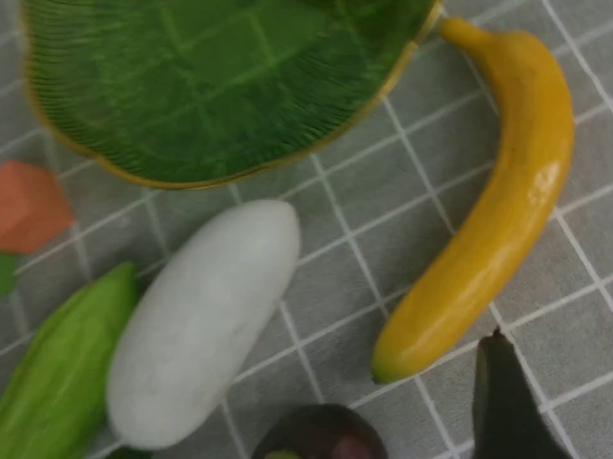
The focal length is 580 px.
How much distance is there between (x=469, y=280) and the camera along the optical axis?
0.828 feet

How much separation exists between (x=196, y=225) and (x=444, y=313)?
0.155m

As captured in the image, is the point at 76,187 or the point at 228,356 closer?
the point at 228,356

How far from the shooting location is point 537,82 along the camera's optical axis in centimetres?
25.9

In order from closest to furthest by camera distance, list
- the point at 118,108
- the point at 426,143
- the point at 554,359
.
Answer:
the point at 554,359 → the point at 426,143 → the point at 118,108

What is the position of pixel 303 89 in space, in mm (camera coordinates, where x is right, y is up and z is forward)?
(-1, 78, 327)

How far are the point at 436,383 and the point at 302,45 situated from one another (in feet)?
0.671

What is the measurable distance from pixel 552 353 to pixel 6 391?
277 mm

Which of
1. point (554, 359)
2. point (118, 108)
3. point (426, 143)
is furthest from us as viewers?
point (118, 108)

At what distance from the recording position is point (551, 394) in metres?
0.262

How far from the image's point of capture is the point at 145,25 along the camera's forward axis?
1.252 feet

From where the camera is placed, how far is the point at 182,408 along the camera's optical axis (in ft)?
0.902

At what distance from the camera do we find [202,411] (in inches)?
11.13

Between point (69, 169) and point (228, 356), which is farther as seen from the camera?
point (69, 169)

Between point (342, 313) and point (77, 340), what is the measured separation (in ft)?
0.441

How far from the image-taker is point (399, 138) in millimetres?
310

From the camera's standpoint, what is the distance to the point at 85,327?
1.000 feet

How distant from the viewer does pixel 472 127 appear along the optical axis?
0.976 feet

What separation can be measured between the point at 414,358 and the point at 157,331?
0.394ft

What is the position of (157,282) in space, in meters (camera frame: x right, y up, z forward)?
(-0.072, -0.026, 0.287)

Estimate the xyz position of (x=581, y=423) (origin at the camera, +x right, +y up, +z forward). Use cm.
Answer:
(12.6, -8.9, 25.6)

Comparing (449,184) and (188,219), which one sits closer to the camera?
(449,184)
